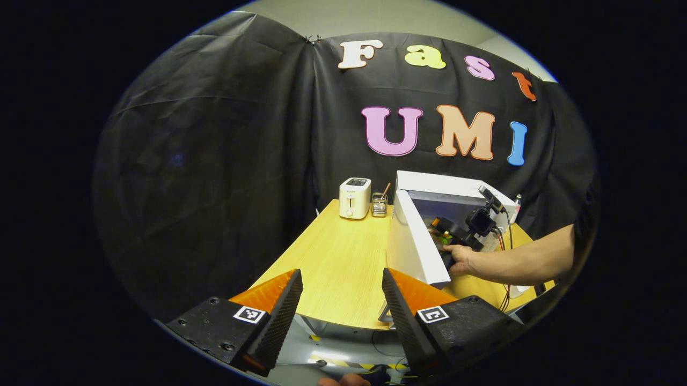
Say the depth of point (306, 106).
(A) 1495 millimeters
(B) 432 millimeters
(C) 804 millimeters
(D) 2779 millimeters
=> C
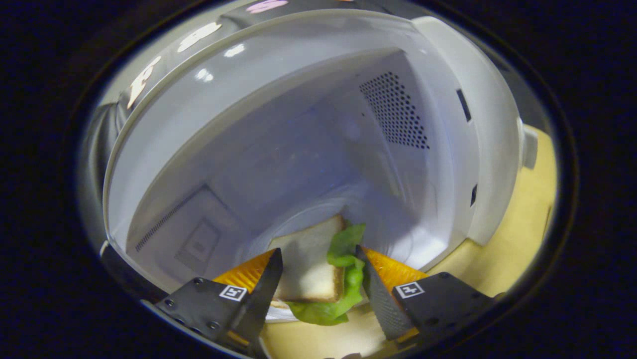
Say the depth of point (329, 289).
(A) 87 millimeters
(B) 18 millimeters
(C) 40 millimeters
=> A
